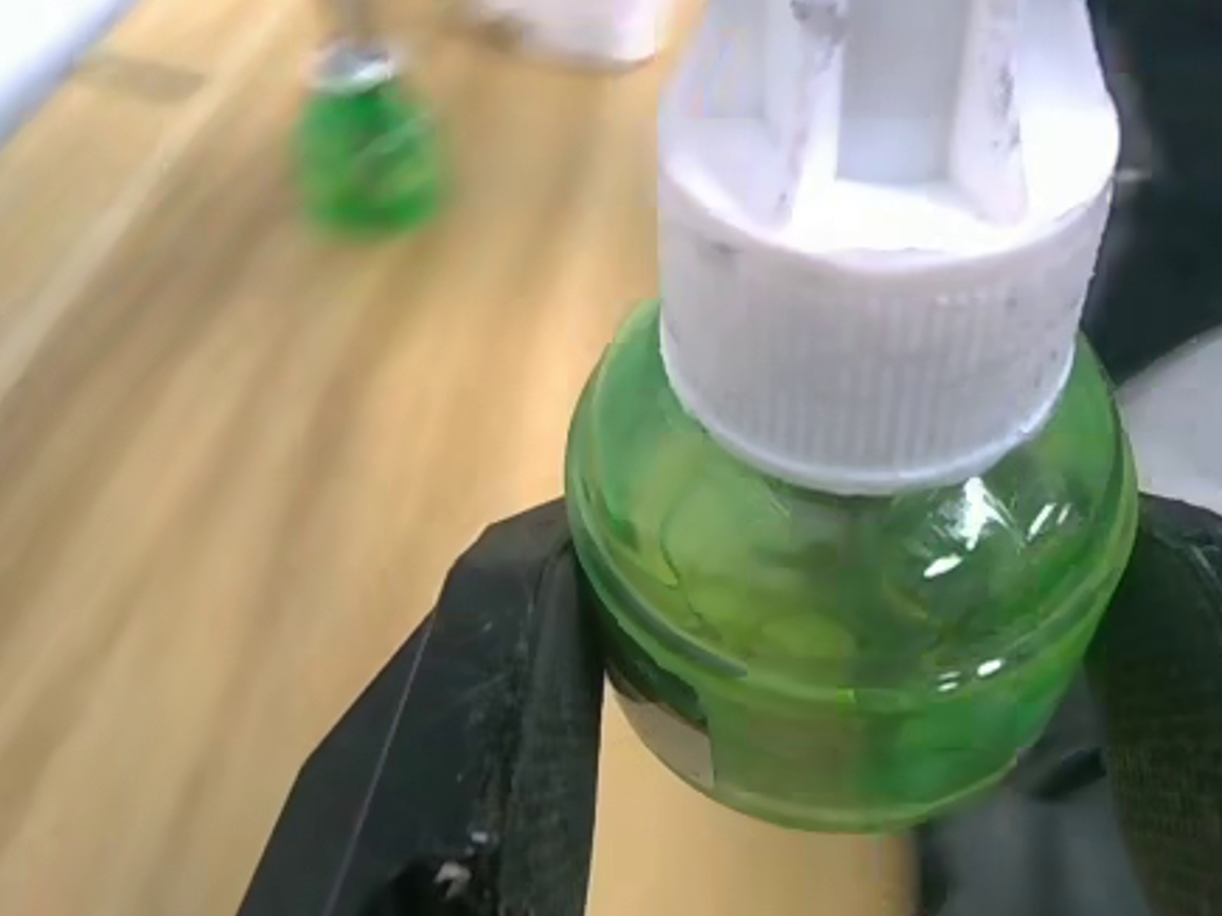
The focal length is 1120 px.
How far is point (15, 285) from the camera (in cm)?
30.2
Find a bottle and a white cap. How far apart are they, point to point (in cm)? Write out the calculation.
Bottle: at (849, 473), depth ≈ 6.4 cm
White cap: at (889, 122), depth ≈ 5.7 cm
Offset across the image ≈ 1.8 cm
Depth offset = 6.4 - 5.7 = 0.7 cm
Distance = √(offset across the image² + depth offset²) = √(1.8² + 0.7²) = 1.9 cm
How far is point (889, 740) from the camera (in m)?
0.074
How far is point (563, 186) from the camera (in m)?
0.365
